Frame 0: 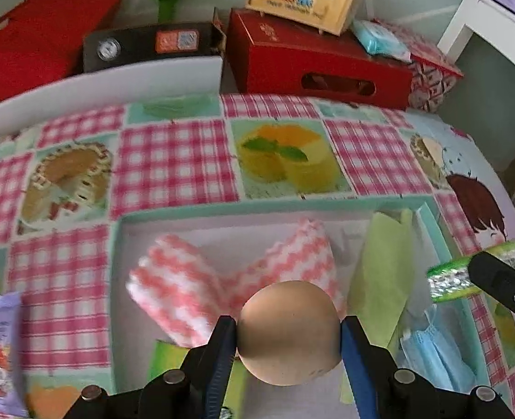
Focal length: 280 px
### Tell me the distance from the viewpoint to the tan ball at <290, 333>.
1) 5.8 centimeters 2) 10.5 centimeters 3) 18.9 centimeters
2

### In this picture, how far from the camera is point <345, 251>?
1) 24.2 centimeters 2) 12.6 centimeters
1

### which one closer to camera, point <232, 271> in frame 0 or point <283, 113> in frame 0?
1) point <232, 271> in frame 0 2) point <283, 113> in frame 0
1

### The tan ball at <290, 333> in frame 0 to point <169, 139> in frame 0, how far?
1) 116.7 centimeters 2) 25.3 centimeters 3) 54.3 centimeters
2

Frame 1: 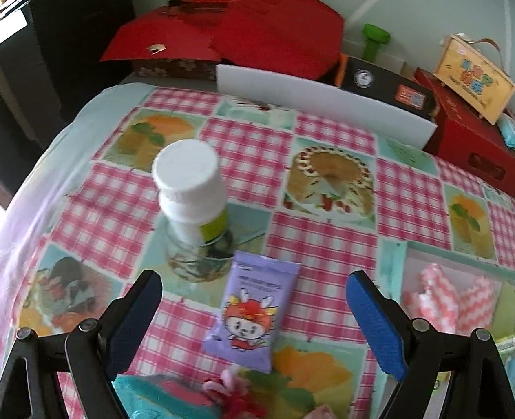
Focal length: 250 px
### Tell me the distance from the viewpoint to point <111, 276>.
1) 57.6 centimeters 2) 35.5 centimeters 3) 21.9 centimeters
3

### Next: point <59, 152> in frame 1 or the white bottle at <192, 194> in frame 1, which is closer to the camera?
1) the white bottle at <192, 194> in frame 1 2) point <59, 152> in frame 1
1

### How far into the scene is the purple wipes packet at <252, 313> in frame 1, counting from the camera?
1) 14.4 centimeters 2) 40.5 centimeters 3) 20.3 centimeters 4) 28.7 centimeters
3

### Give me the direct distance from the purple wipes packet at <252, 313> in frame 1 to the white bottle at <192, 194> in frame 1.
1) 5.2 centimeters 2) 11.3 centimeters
2

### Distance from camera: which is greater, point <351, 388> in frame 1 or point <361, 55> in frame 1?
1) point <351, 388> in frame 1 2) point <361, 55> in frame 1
2

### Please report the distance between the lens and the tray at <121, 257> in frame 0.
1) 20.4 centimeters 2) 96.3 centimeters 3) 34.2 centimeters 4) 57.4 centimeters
1

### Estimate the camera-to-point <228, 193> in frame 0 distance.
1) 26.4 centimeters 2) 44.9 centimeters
1

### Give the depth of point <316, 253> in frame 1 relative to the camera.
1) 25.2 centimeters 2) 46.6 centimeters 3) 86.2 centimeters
1

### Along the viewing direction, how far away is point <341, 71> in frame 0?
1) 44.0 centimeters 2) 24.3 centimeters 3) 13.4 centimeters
1

